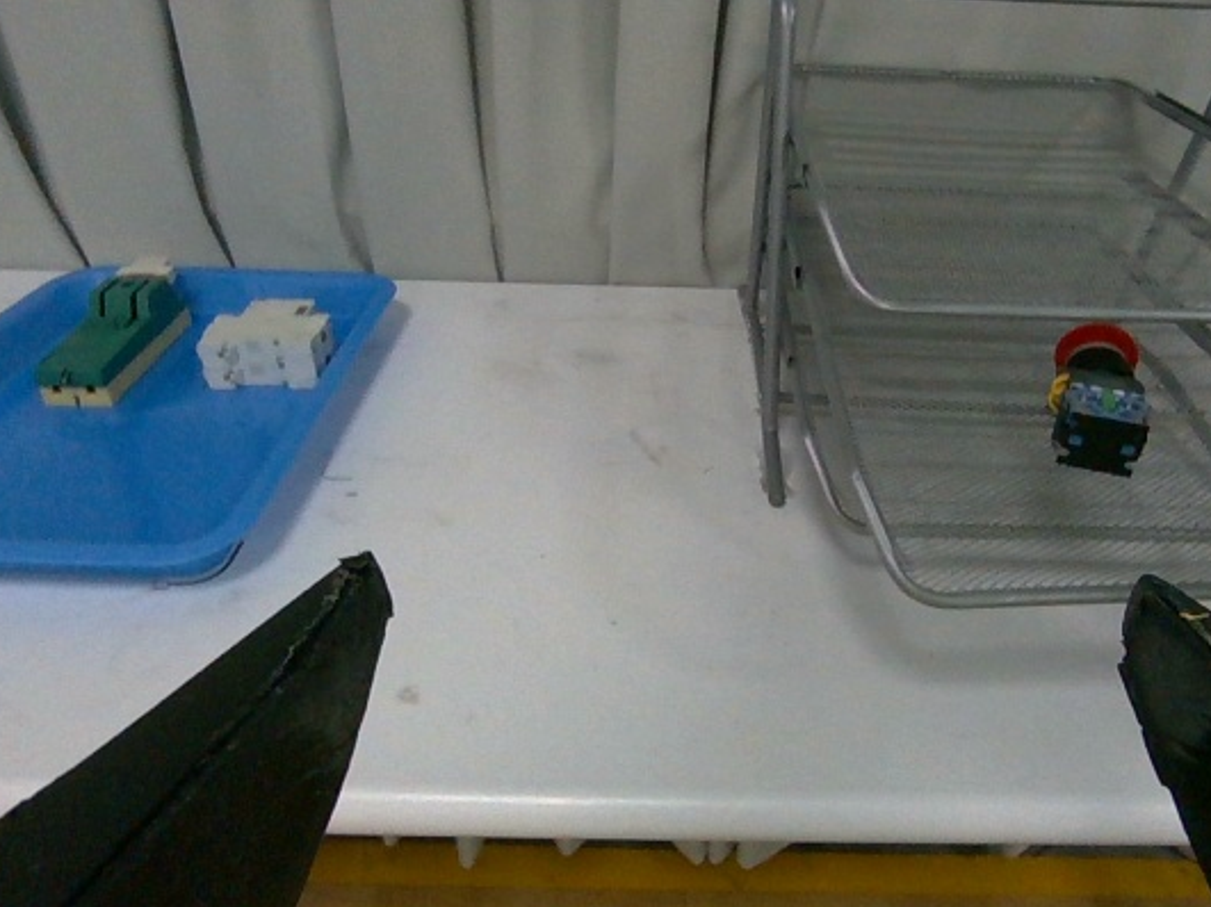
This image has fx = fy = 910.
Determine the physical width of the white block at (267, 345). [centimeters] 8.5
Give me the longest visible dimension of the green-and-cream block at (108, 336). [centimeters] 12.3
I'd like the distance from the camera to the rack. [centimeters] 68.0
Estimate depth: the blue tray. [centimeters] 54.0
